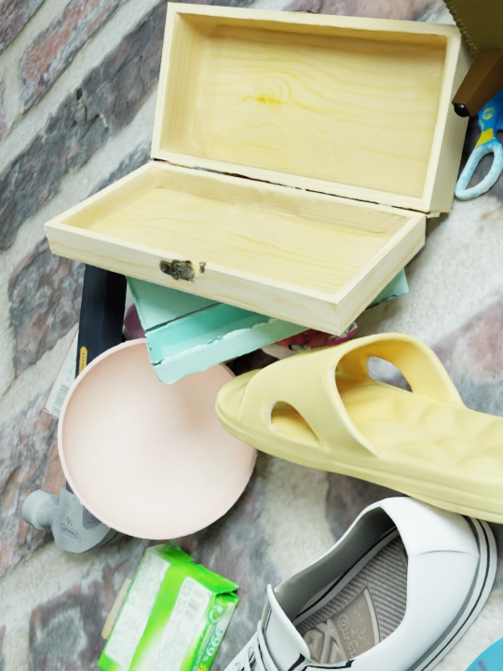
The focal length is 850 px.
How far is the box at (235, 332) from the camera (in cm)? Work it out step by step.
Endpoints: (129, 297), (409, 289)
Actual size ≈ 20.6 cm
Size in the image = √((409 - 129)² + (297 - 289)²) = 280 px
Distance = focal length × actual size / size in the image = 850 × 20.6 / 280 = 62.5 cm
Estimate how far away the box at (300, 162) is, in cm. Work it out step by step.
Endpoints: (52, 251), (458, 33)
Actual size ≈ 33.4 cm
Size in the image = √((458 - 52)² + (251 - 33)²) = 461 px
Distance = focal length × actual size / size in the image = 850 × 33.4 / 461 = 61.6 cm
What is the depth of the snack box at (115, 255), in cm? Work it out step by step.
Endpoints: (190, 169), (77, 379)
Actual size ≈ 23.4 cm
Size in the image = √((190 - 77)² + (379 - 169)²) = 238 px
Distance = focal length × actual size / size in the image = 850 × 23.4 / 238 = 83.6 cm
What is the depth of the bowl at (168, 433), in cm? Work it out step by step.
Endpoints: (143, 340), (143, 539)
Actual size ≈ 15.6 cm
Size in the image = 539 - 340 = 199 px
Distance = focal length × actual size / size in the image = 850 × 15.6 / 199 = 66.6 cm
